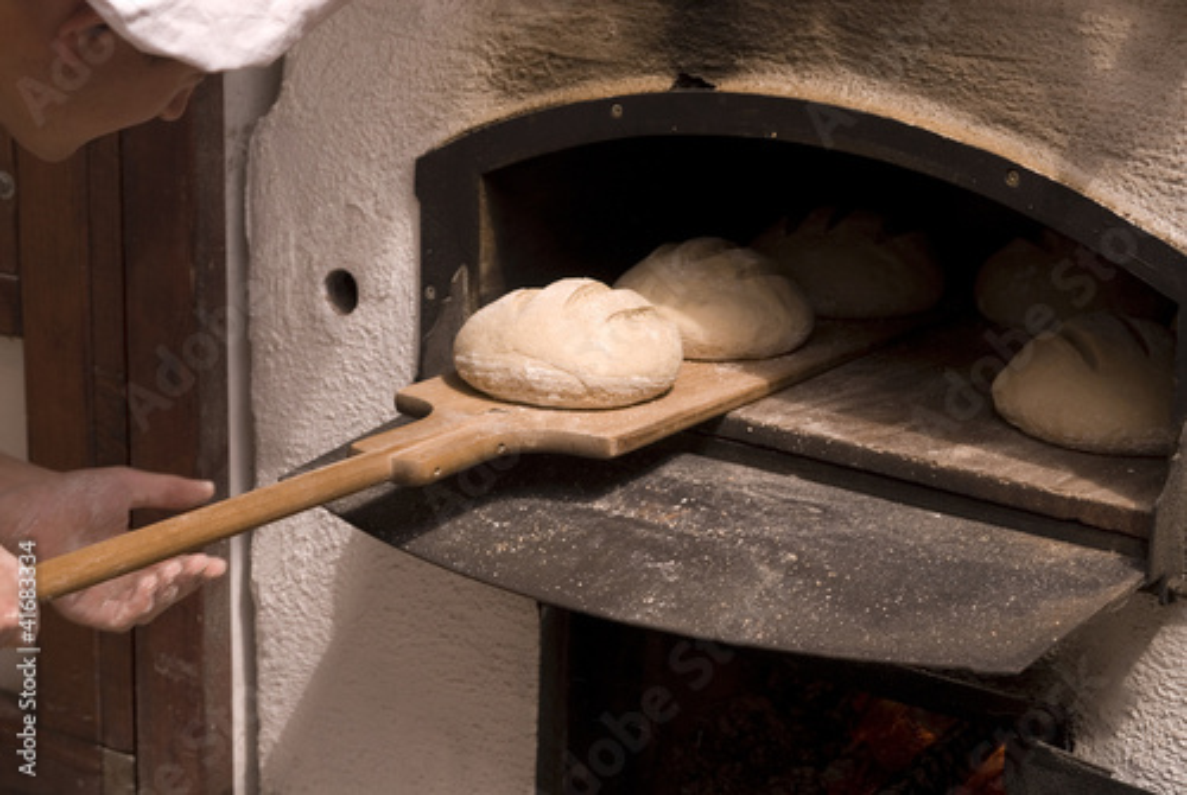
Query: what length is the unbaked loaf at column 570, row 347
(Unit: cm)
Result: 23cm.
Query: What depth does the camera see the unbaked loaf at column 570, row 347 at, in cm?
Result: 219cm.
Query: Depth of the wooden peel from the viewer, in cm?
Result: 206cm.
